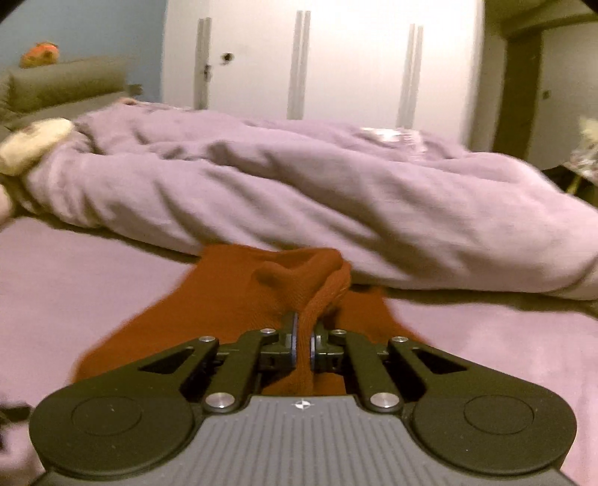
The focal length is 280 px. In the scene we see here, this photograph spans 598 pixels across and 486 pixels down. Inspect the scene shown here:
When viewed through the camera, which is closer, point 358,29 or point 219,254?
point 219,254

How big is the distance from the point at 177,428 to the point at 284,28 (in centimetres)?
223.0

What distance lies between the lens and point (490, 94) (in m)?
2.591

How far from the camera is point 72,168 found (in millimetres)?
433

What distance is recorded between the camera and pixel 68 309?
269mm

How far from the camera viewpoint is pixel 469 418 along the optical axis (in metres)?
0.044

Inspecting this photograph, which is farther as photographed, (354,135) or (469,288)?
(354,135)

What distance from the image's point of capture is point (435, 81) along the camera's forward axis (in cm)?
152.6

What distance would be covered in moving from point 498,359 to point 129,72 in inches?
95.27

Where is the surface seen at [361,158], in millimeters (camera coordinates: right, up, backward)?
(77, 124, -347)

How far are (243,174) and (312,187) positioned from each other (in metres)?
0.106

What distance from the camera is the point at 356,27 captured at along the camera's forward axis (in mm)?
1444

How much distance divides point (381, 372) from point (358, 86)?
2051 millimetres

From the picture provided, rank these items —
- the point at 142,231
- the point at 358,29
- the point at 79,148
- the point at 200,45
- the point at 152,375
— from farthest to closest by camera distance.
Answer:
1. the point at 200,45
2. the point at 358,29
3. the point at 79,148
4. the point at 142,231
5. the point at 152,375

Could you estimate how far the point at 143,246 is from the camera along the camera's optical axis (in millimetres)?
404

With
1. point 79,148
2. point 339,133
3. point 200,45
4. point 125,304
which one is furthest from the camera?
point 200,45

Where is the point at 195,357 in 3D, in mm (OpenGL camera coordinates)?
(-32, -31, -75)

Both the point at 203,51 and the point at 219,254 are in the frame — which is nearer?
the point at 219,254

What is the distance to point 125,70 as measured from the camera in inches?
47.41

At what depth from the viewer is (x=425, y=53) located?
1433 millimetres

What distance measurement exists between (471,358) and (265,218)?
0.301m

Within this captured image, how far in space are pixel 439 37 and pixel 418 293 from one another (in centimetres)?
202.0

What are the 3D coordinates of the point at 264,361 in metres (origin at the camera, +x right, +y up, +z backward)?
(-0.014, -0.038, -0.091)
